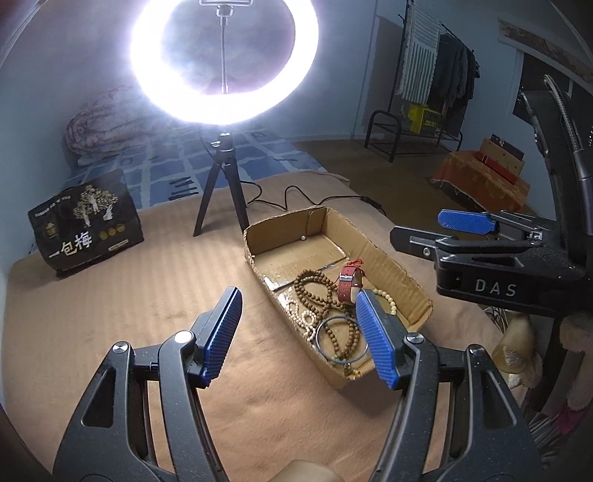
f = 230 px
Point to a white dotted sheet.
white dotted sheet not visible

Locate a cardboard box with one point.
x=404, y=276

